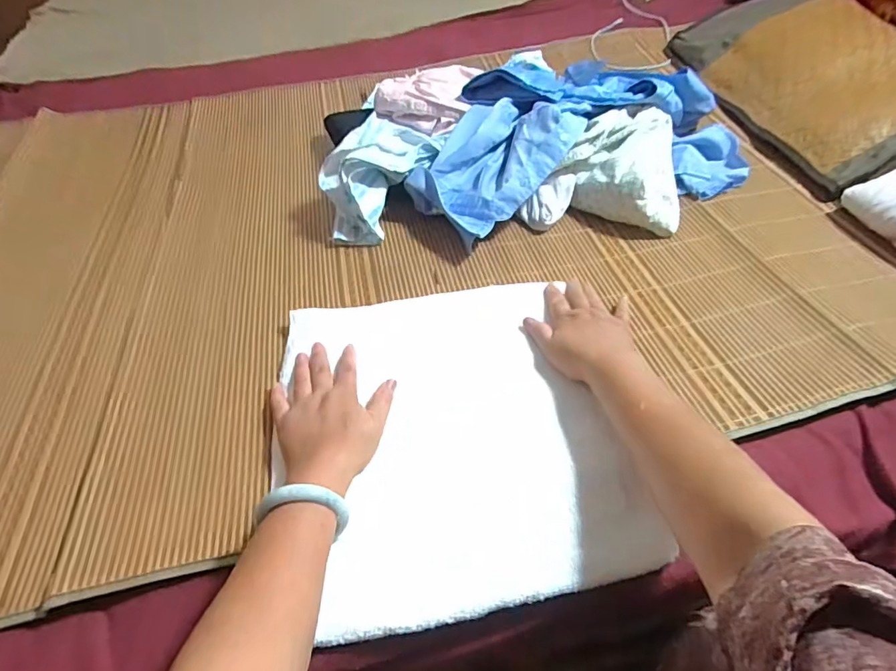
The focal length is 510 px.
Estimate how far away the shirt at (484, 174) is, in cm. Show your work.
Edge pixels: (587, 119), (466, 249)
True size: about 26.4 cm
Size in pixels = sqrt((587 - 466)^2 + (249 - 119)^2) = 178 px
Distance from the camera = focal length * true size / size in pixels = 510 * 26.4 / 178 = 75.6 cm
